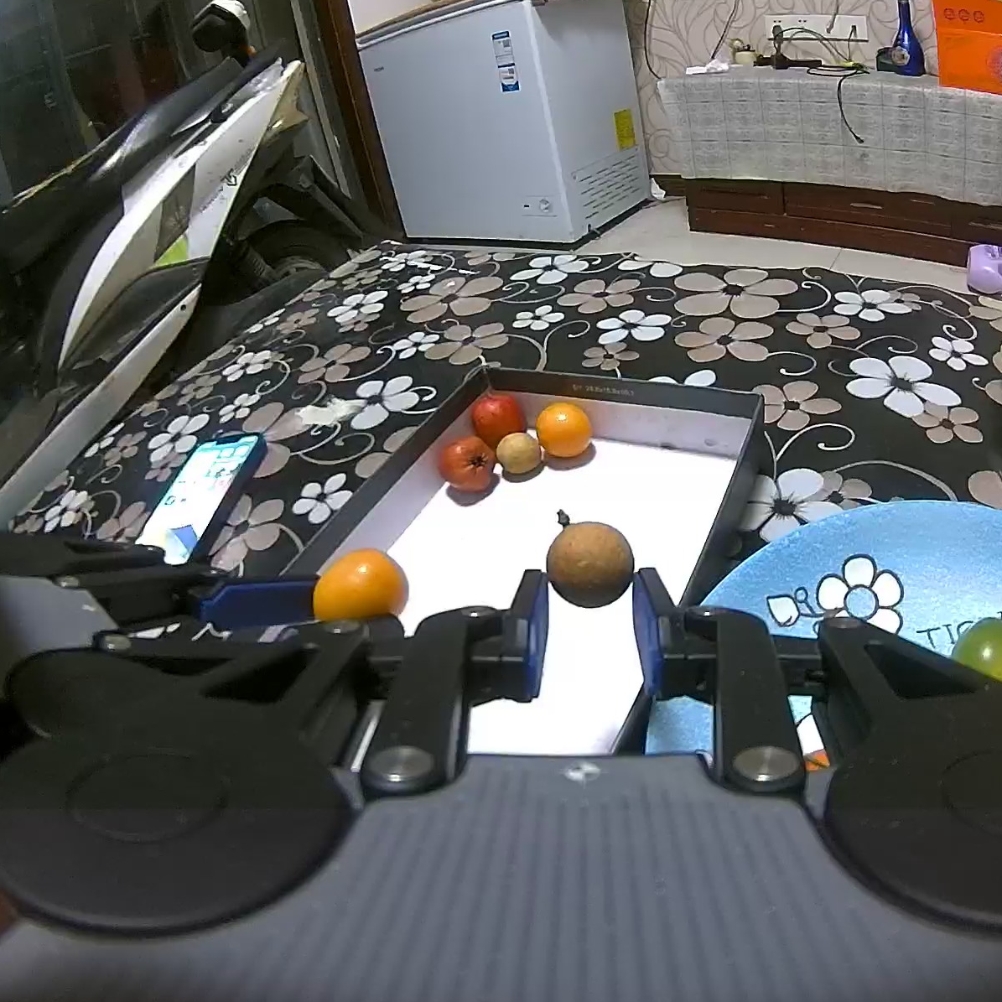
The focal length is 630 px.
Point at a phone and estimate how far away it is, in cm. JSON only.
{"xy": [205, 490], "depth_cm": 38.3}
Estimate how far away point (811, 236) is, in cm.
169.2
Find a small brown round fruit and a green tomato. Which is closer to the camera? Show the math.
Small brown round fruit: at (591, 562), depth: about 14.4 cm
Green tomato: at (992, 649), depth: about 17.8 cm
Compare the depths: 14.4 < 17.8
Answer: small brown round fruit
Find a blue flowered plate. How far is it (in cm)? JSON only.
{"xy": [921, 569], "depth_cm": 23.3}
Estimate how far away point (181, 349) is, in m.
1.012
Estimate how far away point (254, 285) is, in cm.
115.7
